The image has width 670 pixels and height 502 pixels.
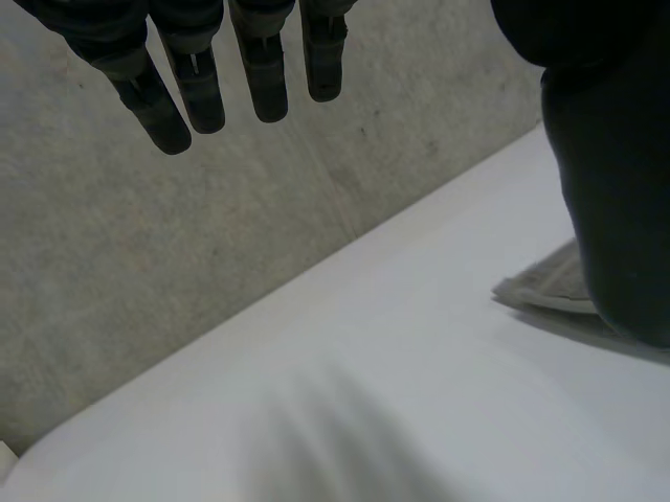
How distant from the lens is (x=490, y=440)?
0.724 feet

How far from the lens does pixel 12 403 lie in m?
0.542

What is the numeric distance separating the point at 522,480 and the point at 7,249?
2.030 ft

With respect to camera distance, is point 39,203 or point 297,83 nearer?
point 39,203

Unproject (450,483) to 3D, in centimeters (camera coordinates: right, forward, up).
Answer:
(5.9, 20.8, -11.7)

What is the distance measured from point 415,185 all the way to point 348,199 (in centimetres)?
13.3

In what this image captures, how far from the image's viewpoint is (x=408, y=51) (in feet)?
2.306

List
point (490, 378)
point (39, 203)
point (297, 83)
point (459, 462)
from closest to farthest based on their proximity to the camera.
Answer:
point (459, 462) → point (490, 378) → point (39, 203) → point (297, 83)

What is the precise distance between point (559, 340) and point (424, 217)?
38.8 centimetres

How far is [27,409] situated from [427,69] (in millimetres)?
806

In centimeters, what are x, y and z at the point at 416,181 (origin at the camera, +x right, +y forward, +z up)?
(14.3, 73.7, 13.1)

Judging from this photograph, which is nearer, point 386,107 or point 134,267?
point 134,267

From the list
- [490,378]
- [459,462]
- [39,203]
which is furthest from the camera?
[39,203]

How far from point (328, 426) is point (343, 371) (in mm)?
59

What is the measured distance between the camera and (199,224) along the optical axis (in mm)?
606

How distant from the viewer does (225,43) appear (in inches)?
23.33

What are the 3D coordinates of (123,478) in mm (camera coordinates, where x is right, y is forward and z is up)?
(-190, 363, -200)

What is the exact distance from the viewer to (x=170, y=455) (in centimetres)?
36.1

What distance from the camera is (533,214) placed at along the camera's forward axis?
1.494ft

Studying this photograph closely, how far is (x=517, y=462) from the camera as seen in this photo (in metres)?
0.202

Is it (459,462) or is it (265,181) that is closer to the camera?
(459,462)

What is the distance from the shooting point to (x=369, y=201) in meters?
0.706

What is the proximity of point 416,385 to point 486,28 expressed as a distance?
728mm
